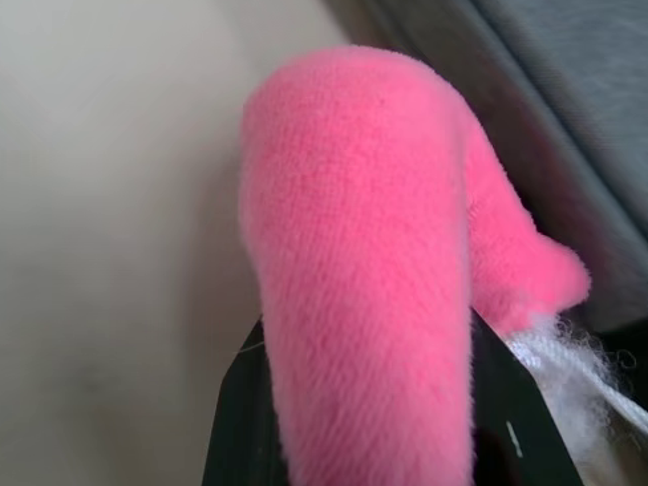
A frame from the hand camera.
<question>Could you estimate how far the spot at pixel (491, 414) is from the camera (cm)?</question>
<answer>About 6.2 centimeters from the camera.</answer>
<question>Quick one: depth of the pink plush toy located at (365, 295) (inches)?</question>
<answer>2.2 inches or so.</answer>
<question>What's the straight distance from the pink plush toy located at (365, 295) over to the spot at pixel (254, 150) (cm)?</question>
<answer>Around 2.6 centimeters.</answer>
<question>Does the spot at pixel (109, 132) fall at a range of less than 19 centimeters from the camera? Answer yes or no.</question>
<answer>Yes.</answer>
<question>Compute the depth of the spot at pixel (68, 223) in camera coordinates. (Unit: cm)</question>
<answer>Its depth is about 10.2 centimeters.</answer>
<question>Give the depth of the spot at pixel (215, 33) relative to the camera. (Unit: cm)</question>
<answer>That's 13.3 centimeters.</answer>
